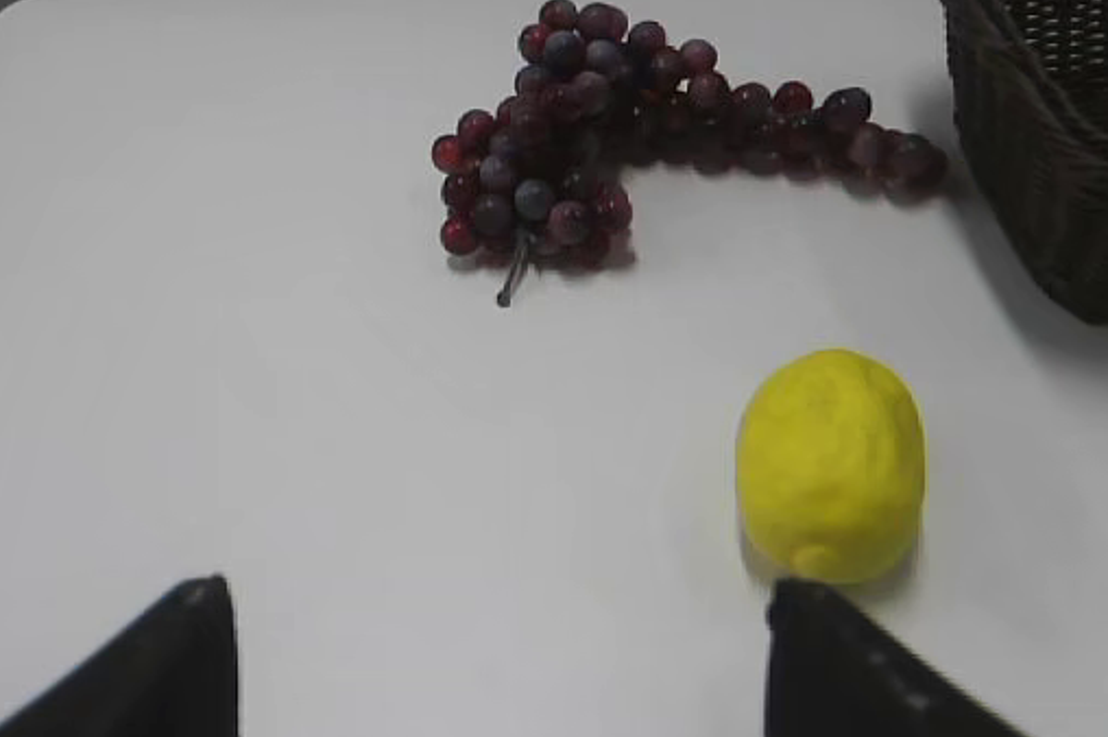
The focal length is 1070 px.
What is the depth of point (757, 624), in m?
0.363
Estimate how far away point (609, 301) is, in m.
0.458
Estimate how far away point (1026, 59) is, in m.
0.392
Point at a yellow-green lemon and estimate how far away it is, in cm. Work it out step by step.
Position in the image: (829, 465)
Edges: (736, 469), (925, 469)
Size in pixels = 925 − 736 = 189 px
Actual size ≈ 5.9 cm
Depth = focal length × actual size / size in pixels = 1070 × 5.9 / 189 = 33.4 cm
